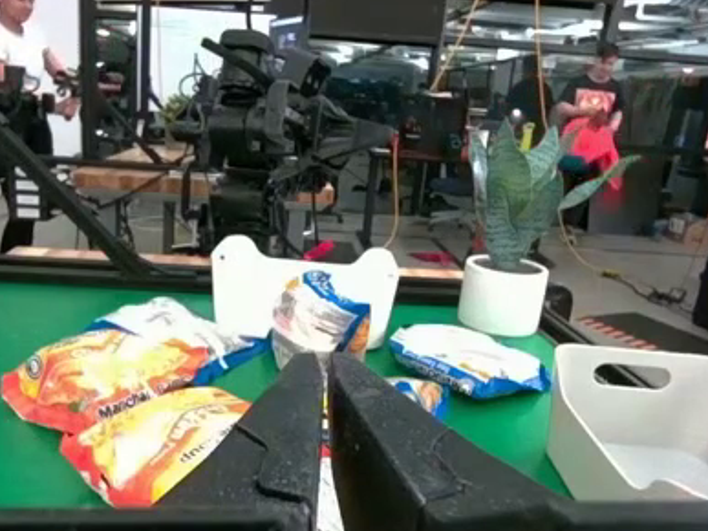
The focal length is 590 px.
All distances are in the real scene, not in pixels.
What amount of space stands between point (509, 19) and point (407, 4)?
834 millimetres

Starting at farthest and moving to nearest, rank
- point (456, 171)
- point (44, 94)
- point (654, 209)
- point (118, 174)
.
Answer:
point (654, 209) → point (456, 171) → point (44, 94) → point (118, 174)

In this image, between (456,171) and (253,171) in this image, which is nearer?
(253,171)

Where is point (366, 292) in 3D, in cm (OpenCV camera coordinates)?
(1.0, 2.5, 56.8)

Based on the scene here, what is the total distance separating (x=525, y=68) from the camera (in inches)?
195.85

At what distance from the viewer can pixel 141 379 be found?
17.10 inches

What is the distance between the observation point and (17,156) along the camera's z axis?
668 mm

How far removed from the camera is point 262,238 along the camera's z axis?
745mm

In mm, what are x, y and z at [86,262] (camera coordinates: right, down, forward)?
(-345, -4, 741)

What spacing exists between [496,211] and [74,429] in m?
0.500

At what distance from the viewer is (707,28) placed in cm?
513.9

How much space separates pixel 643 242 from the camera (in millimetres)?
5607

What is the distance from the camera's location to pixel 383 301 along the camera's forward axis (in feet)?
1.957

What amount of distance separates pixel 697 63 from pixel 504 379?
558.6 centimetres

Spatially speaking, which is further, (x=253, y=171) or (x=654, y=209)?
(x=654, y=209)

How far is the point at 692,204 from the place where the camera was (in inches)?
221.47

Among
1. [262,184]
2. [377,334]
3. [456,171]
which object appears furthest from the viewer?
[456,171]

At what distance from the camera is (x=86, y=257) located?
30.15 inches

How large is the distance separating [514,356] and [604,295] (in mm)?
3772

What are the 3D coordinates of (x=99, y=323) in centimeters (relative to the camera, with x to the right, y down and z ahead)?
(-23.2, 5.2, 52.3)

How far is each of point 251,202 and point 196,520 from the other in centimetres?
68.3

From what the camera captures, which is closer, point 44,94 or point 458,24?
point 44,94

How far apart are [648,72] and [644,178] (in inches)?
35.82
